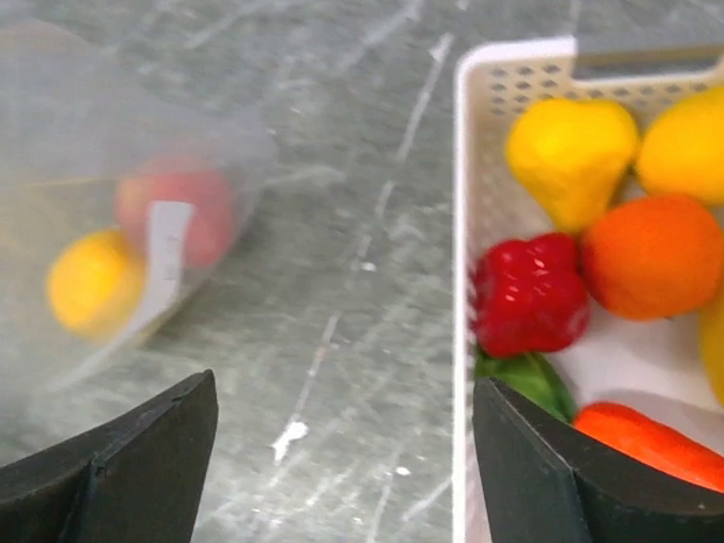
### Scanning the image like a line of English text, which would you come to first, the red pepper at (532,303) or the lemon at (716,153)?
the red pepper

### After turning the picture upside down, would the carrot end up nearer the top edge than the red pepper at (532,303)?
yes

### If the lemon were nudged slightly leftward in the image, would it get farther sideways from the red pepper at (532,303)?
no

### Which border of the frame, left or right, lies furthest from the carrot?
left

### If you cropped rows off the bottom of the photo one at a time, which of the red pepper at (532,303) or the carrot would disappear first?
the carrot

